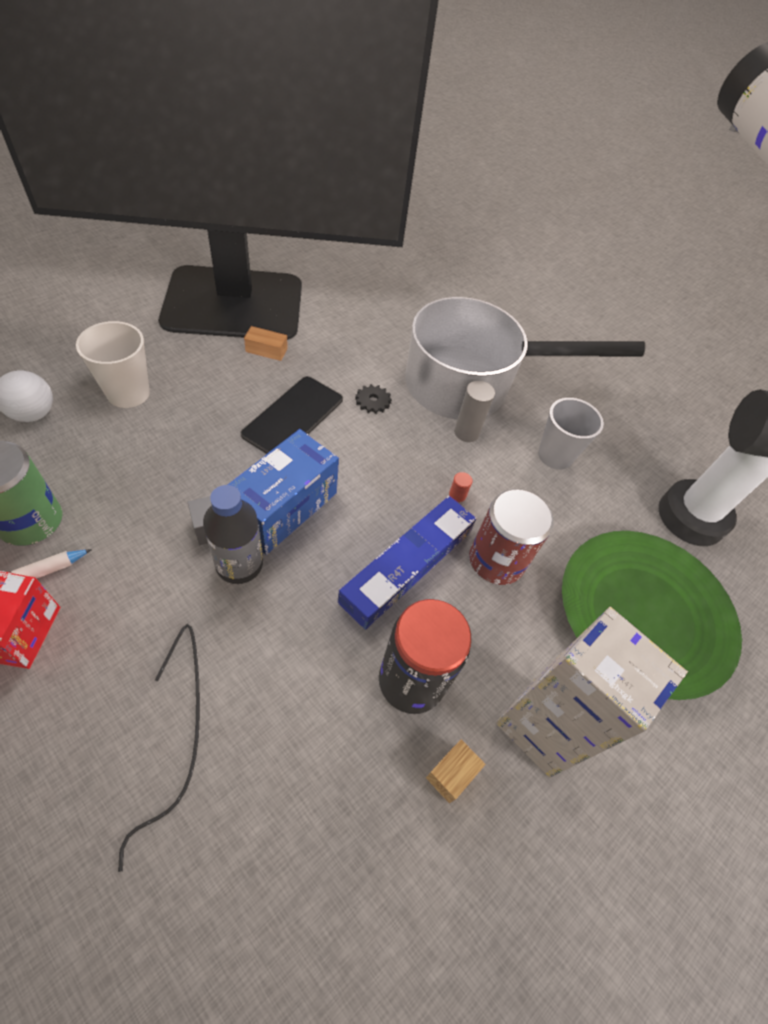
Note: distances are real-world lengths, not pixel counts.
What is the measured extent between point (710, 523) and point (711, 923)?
1.492ft

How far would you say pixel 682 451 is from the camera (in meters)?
0.887

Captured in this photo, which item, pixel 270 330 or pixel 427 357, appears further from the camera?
pixel 270 330

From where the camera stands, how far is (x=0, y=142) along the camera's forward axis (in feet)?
3.814

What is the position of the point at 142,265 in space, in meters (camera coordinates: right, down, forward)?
(-0.418, -0.427, 0.995)

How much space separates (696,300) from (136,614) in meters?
1.136

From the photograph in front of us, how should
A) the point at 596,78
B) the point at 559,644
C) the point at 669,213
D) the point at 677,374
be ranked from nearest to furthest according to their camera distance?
the point at 559,644 → the point at 677,374 → the point at 669,213 → the point at 596,78

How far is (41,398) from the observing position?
751 millimetres

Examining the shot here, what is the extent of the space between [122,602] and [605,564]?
59.4cm

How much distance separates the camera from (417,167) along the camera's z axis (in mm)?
1293

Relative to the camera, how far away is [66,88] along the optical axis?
0.700 metres

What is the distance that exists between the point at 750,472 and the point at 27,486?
825 mm

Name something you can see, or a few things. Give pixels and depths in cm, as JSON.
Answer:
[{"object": "box", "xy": [405, 562], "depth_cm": 68.3}, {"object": "ball", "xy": [24, 396], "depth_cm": 73.6}]

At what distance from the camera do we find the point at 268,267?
1.030 m

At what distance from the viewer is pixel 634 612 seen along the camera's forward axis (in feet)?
2.350

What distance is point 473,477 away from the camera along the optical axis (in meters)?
0.813

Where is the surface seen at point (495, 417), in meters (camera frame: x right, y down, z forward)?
(0.172, -0.145, 0.884)

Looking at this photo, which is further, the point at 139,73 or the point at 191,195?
the point at 191,195
